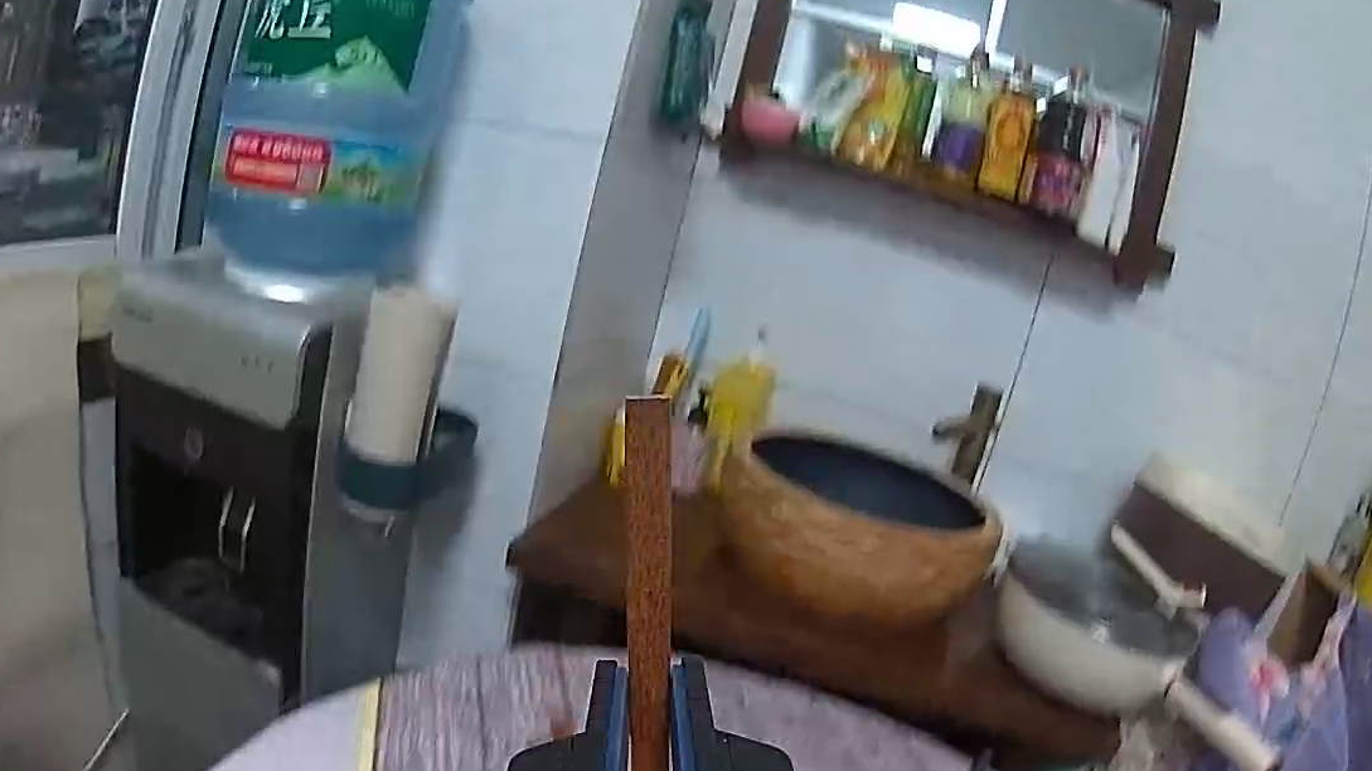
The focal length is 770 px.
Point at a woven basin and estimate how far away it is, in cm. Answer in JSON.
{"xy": [861, 534], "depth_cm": 82.2}
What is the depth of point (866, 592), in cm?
84.8
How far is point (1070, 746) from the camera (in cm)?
77.1
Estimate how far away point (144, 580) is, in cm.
85.3
